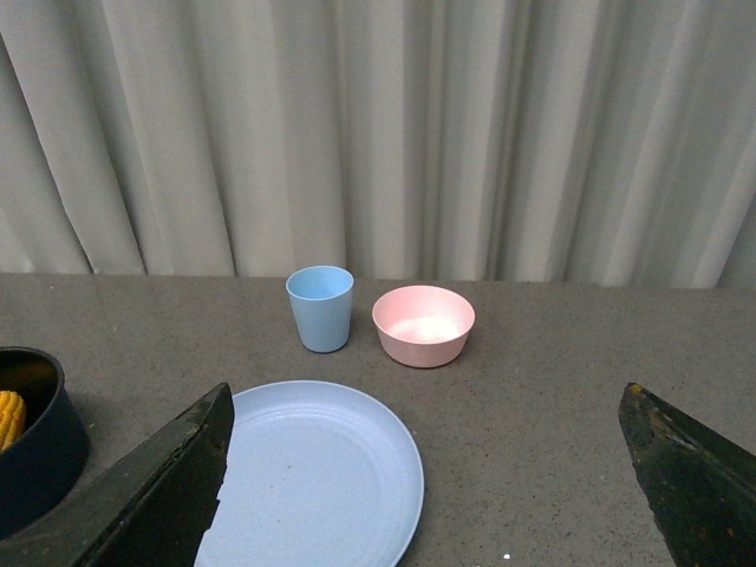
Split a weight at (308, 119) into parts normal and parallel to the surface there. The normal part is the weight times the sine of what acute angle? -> Roughly 1°.
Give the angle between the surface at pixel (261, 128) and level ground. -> Roughly 87°.
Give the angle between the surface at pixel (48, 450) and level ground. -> Roughly 86°.
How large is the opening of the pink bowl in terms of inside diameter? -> Roughly 117 millimetres.
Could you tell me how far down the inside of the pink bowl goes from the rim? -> Roughly 43 millimetres.
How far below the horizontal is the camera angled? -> Roughly 29°.
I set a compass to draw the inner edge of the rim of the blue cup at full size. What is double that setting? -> Roughly 73 millimetres.
